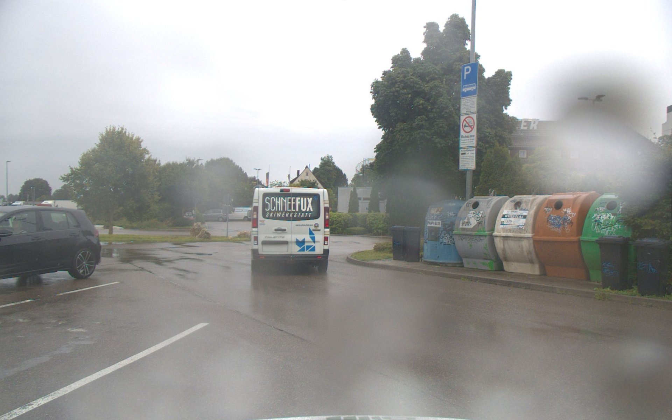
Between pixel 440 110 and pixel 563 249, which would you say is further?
pixel 440 110

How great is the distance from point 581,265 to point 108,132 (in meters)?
25.7

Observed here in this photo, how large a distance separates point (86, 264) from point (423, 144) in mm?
10081

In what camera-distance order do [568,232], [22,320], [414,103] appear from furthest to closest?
[414,103], [568,232], [22,320]

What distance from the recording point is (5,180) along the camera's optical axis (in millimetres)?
46713

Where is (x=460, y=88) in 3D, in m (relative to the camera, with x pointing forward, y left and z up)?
(18.39, -3.85, 3.68)

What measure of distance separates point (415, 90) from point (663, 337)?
12.4 metres

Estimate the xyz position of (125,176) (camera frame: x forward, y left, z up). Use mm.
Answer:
(29211, 11184, 1494)

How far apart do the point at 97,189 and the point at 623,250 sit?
2546 cm

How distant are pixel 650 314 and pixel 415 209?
35180 millimetres

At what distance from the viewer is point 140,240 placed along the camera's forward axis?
25379 mm

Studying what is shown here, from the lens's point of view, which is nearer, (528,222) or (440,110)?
(528,222)

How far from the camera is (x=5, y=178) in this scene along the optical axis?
46598mm

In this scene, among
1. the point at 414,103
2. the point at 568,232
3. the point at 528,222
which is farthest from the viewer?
the point at 414,103

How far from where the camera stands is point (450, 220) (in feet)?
46.7

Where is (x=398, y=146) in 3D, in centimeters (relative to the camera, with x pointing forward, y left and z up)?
(1862, -187, 190)

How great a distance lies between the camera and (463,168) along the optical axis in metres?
16.0

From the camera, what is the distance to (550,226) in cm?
1168

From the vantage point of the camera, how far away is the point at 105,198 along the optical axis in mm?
29056

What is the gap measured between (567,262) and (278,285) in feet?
20.3

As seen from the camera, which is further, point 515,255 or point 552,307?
point 515,255

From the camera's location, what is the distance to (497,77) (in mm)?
19175

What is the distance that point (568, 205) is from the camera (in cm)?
1149
